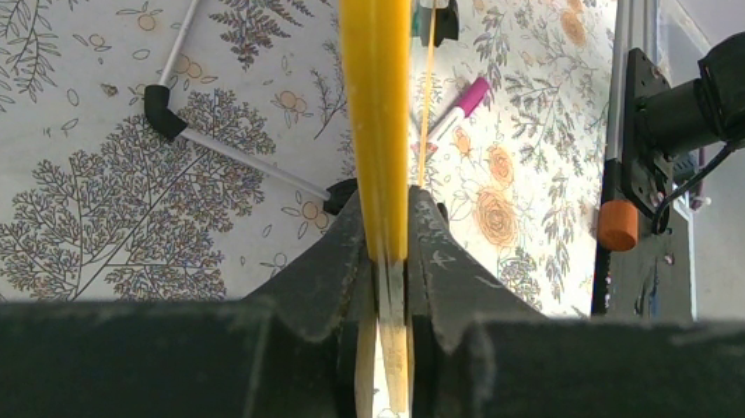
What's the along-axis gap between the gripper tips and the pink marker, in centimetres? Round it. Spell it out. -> nineteen centimetres
